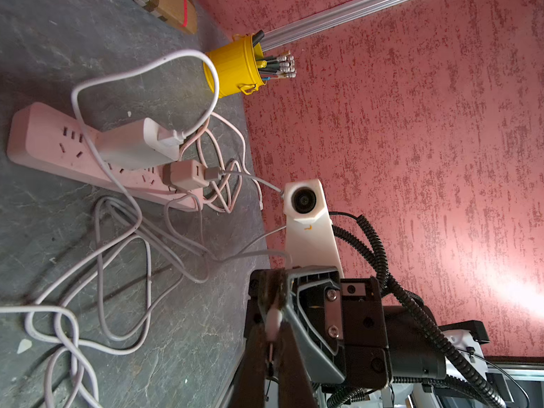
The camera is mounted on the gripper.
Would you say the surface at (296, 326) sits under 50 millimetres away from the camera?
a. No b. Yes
a. No
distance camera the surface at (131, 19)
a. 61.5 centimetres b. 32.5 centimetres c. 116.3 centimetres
b. 32.5 centimetres
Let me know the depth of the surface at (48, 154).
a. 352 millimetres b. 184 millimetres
b. 184 millimetres
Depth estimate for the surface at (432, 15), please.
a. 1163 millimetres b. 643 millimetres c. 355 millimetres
b. 643 millimetres
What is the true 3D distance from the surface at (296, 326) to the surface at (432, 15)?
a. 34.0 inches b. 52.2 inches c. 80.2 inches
a. 34.0 inches
